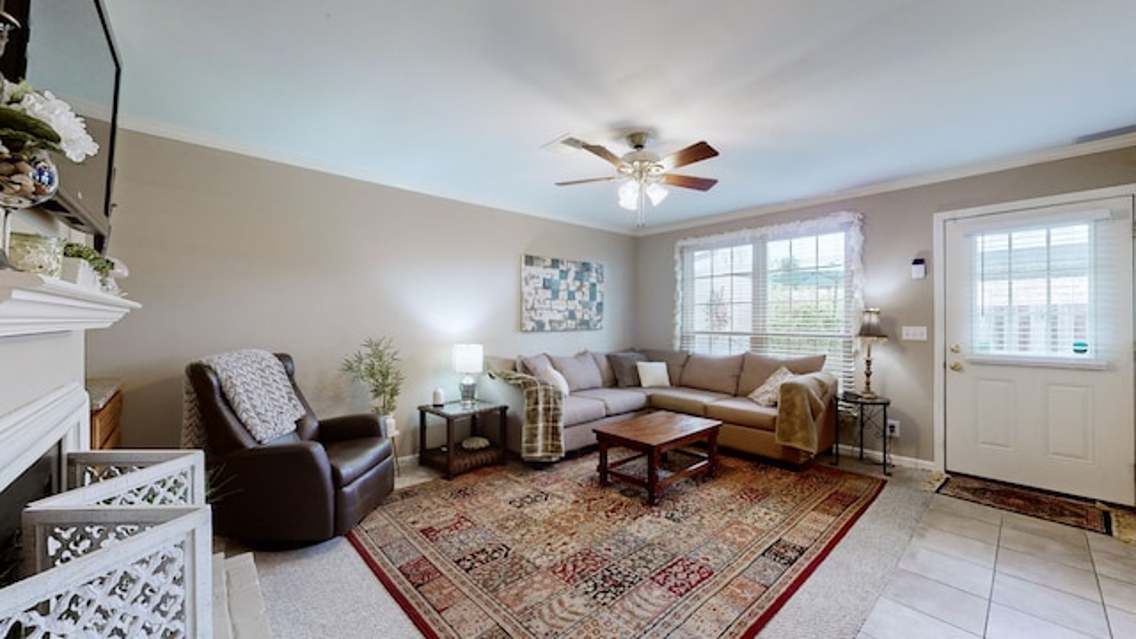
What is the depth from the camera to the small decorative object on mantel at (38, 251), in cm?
97.8
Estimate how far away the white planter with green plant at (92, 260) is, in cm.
128.6
